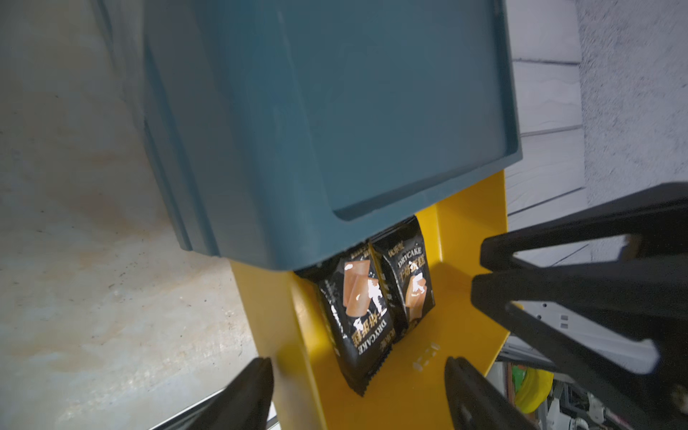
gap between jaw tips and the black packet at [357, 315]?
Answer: 4.6 cm.
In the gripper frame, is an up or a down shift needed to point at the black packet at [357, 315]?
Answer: Down.
